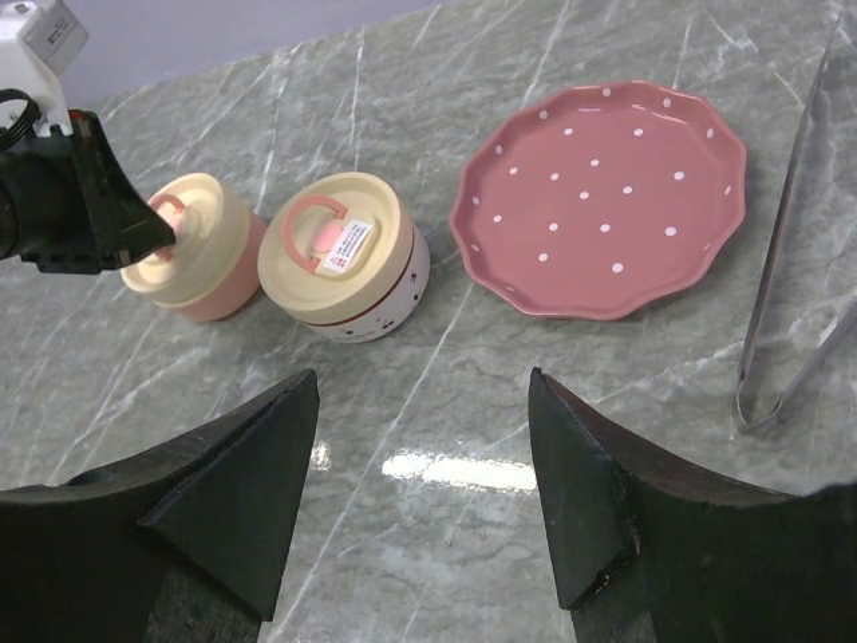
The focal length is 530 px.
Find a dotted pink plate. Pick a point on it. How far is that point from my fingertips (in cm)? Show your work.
Where the fingertips would meet: at (419, 384), depth ≈ 14.9 cm
Dotted pink plate: at (599, 204), depth ≈ 36.7 cm
Ahead = object depth - fingertip depth = 36.7 - 14.9 = 21.8 cm
Right of the fingertips ≈ 11.7 cm
Down from the fingertips ≈ -9.8 cm
Straight-line distance = √(ahead² + right² + down²) = √(21.8² + 11.7² + (-9.8)²) = 26.6 cm
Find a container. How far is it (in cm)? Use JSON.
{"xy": [343, 255], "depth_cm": 35.8}
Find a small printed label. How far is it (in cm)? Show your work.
Pixel: (355, 231)
Edges: (332, 270), (362, 221)
Apparent size = √((362 - 332)² + (270 - 221)²) = 57 px
True size ≈ 4.0 cm
Depth = focal length × true size / apparent size = 530 × 4.0 / 57 = 37.2 cm
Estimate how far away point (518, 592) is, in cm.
29.3
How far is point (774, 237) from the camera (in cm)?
31.7
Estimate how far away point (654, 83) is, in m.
0.375
